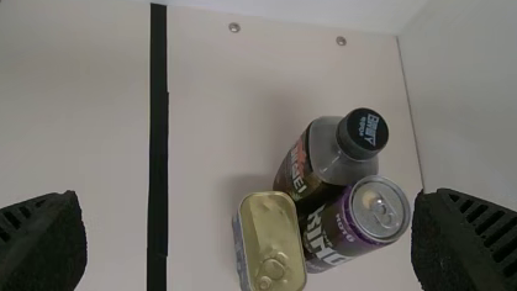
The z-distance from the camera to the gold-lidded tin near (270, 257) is 45 cm.
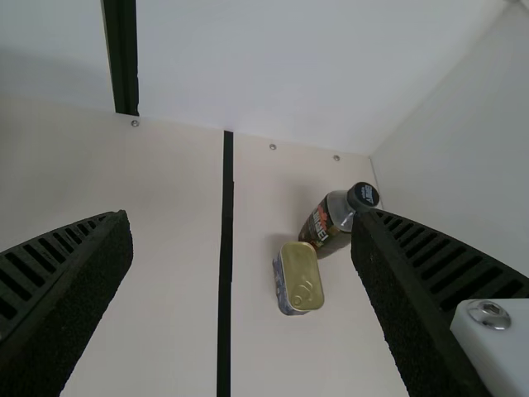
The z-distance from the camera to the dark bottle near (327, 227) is 45 cm.
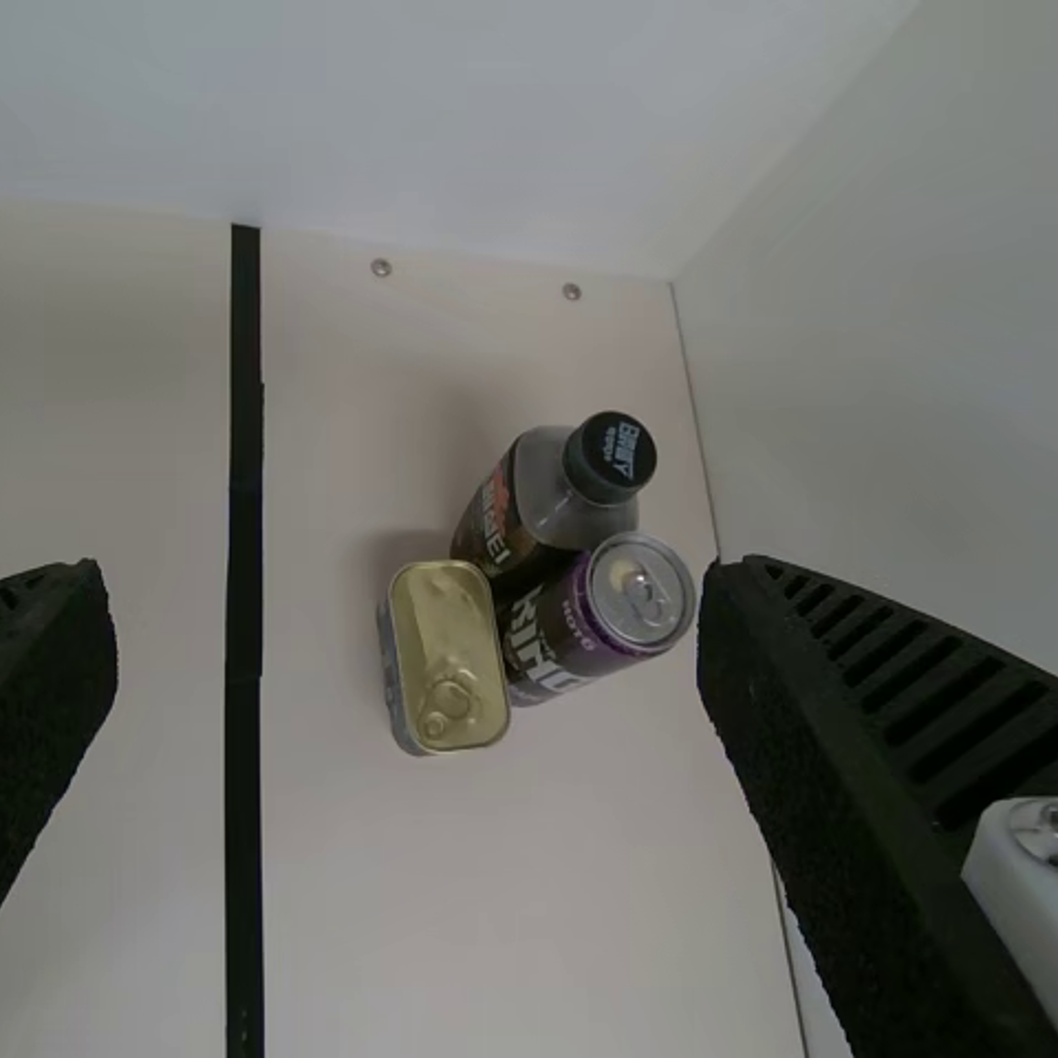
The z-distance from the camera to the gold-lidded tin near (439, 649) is 45 cm.
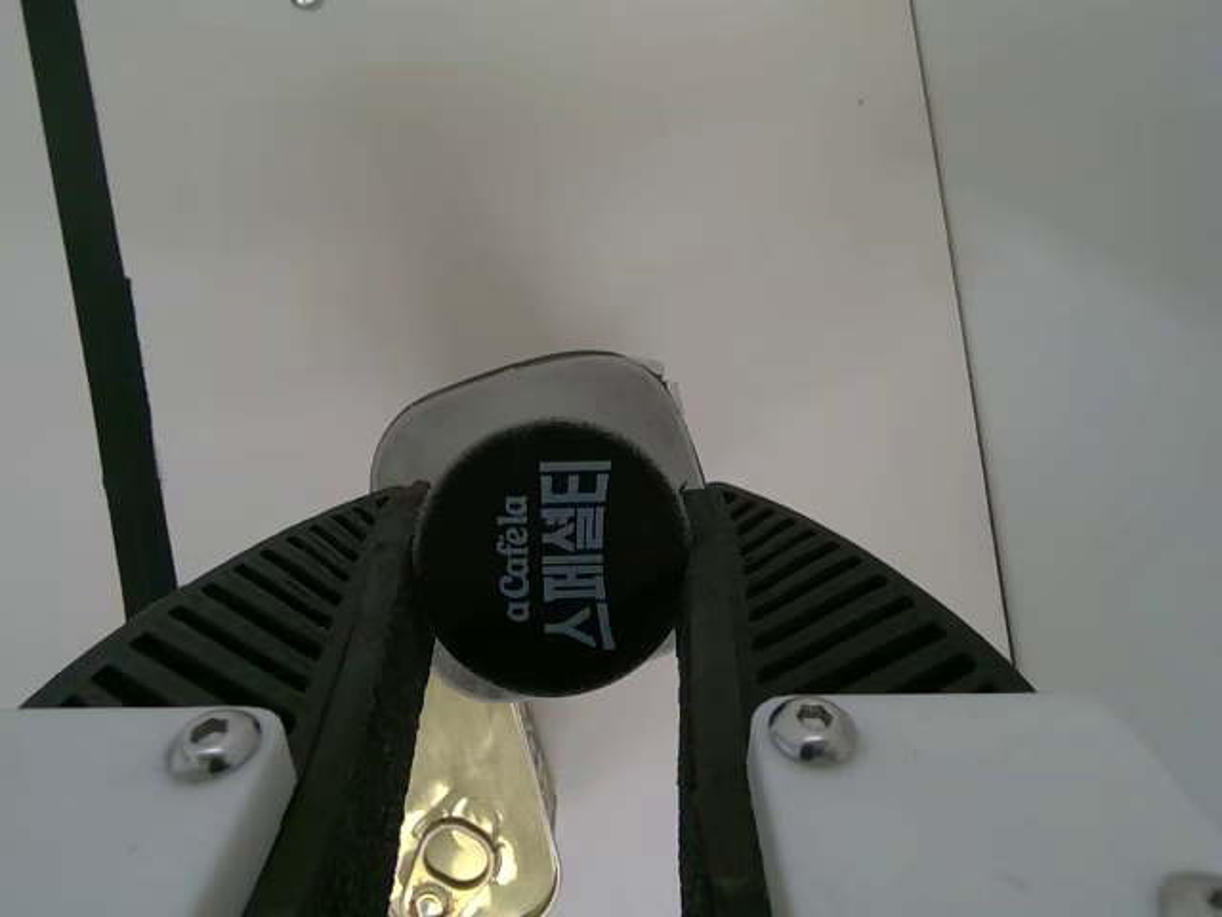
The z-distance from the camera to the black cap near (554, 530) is 10 cm.
